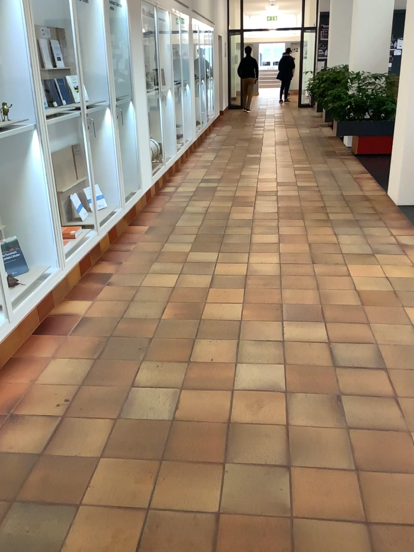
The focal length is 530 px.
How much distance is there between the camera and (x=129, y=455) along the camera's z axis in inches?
84.3

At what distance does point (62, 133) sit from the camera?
4.54 meters

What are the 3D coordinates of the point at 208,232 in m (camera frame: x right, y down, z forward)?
(0.02, -0.39, 4.82)

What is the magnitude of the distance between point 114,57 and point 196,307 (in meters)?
2.67

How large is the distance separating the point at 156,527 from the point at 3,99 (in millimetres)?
2644

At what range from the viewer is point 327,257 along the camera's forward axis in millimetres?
4168

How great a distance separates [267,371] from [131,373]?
0.69m

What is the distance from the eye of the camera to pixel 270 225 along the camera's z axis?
4.97 metres

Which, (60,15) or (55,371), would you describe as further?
(60,15)

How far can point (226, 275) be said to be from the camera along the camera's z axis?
392 cm

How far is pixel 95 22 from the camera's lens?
4.47 metres

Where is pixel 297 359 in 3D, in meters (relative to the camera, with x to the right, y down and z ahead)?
(0.48, 0.44, 2.79)

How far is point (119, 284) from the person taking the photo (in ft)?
12.4

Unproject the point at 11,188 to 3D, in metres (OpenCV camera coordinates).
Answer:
(-1.09, -0.49, 2.95)

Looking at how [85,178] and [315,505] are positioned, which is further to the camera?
[85,178]

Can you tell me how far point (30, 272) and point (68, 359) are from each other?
33.4 inches

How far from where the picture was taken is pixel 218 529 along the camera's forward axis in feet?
5.85

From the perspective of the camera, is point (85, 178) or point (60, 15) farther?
point (85, 178)

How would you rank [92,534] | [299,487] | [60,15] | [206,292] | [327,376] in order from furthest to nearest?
[60,15]
[206,292]
[327,376]
[299,487]
[92,534]

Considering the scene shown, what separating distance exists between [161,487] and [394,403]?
44.2 inches

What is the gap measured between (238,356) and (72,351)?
36.0 inches

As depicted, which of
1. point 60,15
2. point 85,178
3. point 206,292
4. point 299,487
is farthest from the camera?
point 85,178

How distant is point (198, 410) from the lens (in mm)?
2403
